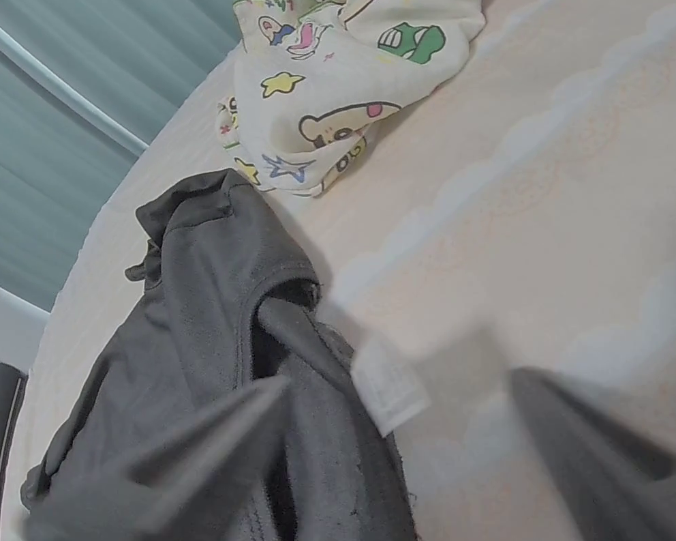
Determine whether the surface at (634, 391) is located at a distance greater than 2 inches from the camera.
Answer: Yes.
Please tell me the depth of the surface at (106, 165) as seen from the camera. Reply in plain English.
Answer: Close to 59.9 inches.
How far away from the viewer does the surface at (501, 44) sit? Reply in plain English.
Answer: Around 5.7 inches.
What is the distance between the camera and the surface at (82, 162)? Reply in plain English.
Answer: The camera is 58.5 inches from the surface at (82, 162).
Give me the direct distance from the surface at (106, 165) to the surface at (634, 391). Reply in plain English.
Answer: Just about 76.8 inches.
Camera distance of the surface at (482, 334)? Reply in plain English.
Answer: I'd say 4.0 inches.
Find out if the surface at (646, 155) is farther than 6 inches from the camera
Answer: No.
